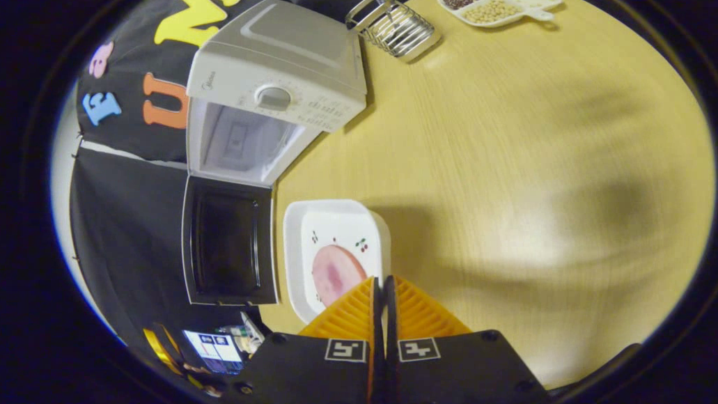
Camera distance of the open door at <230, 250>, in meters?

The depth is 0.475 m.

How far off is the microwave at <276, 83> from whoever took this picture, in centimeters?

I'd estimate 21.1 cm.

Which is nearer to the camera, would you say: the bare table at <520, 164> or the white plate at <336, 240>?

The closer one is the bare table.

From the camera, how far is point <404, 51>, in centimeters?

Roughly 20.9 cm from the viewpoint.

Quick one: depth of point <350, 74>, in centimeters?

The camera is 27.0 cm from point <350, 74>.

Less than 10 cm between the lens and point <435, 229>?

No.

